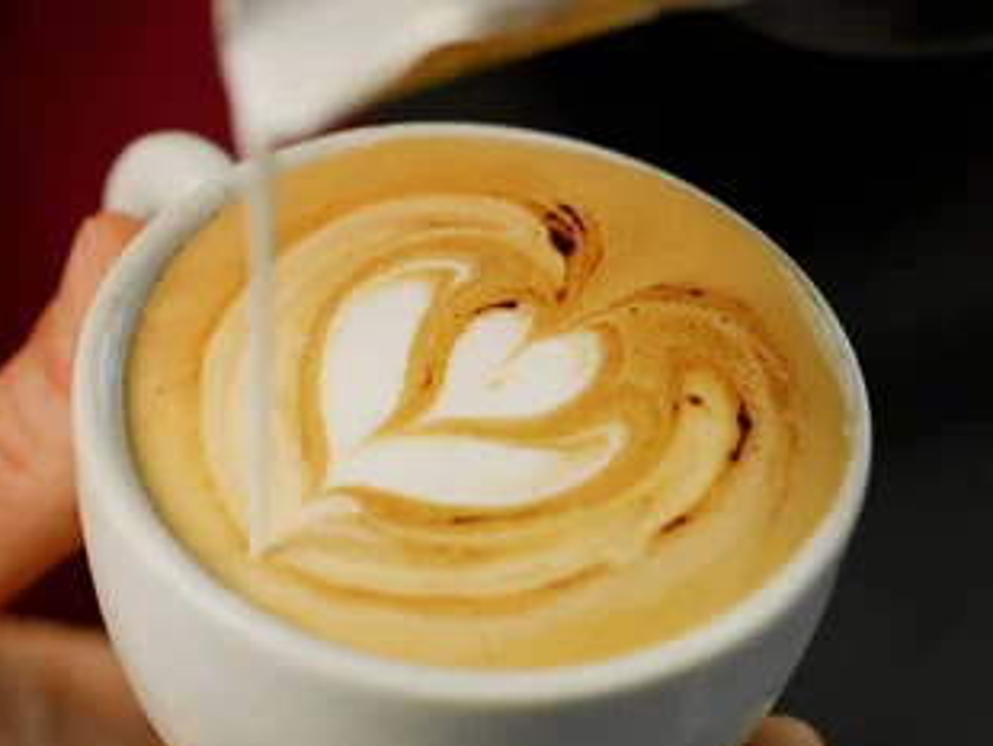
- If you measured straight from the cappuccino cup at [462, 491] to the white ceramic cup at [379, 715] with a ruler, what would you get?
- My estimate is 1.4 inches.
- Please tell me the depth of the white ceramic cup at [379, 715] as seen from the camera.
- The white ceramic cup at [379, 715] sits about 11.9 inches away.
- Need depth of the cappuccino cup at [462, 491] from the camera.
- Roughly 12.8 inches.
